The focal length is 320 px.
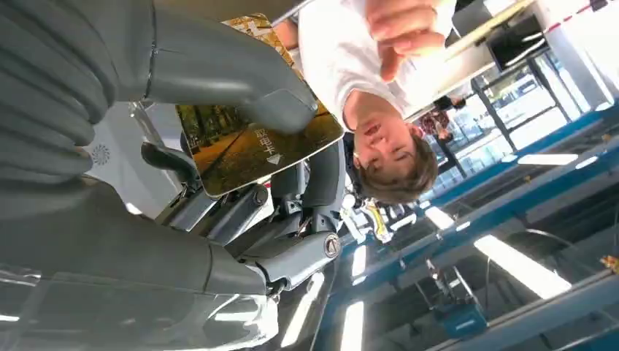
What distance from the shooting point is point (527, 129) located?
441.8cm

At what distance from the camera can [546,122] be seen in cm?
435.9

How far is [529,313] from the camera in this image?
1.810m

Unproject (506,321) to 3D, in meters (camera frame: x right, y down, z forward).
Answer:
(1.164, 0.849, 1.848)

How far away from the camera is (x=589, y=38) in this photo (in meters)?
3.870

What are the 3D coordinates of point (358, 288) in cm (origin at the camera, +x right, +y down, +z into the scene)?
(60.3, 139.3, 396.7)

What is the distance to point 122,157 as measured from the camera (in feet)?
4.508

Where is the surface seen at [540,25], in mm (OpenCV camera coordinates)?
(1787, -1175, 2424)

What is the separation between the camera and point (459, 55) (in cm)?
267.3

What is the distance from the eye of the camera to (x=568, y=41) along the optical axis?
3929 millimetres

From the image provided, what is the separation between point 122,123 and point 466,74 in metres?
2.579

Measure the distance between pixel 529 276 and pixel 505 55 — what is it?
1.723 metres

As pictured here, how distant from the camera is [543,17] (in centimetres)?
241.2

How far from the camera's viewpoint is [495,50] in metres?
2.559

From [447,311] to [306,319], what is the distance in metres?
2.057
